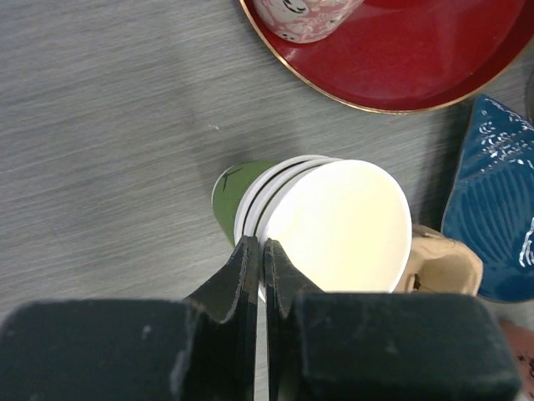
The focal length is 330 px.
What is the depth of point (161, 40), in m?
0.28
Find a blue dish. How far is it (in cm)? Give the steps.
Location: (488, 215)
Edge pixels: (487, 97), (487, 298)
Span in pixels = 298 − 97 = 201 px
Actual span ≈ 19.5 cm
Distance = focal length × actual span ÷ span in pixels = 330 × 19.5 ÷ 201 = 32.0 cm
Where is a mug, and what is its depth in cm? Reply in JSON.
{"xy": [301, 21], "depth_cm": 23.0}
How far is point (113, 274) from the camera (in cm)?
30.6
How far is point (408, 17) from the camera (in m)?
0.29
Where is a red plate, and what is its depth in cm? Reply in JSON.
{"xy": [403, 56], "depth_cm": 30.0}
